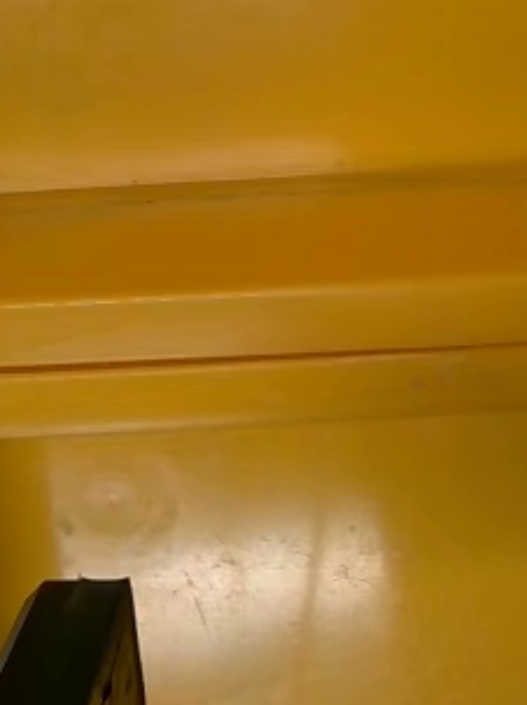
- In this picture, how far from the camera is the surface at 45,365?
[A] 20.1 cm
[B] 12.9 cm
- [A] 20.1 cm
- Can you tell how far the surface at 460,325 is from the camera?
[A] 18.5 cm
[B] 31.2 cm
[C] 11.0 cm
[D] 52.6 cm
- [A] 18.5 cm
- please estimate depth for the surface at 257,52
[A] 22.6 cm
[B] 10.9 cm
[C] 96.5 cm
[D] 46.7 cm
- [A] 22.6 cm
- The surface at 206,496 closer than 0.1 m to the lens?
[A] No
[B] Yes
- [A] No
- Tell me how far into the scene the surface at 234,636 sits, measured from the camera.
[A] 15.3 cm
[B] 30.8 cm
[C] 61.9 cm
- [B] 30.8 cm
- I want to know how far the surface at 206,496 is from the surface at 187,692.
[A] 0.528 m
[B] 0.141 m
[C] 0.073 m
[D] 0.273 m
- [C] 0.073 m
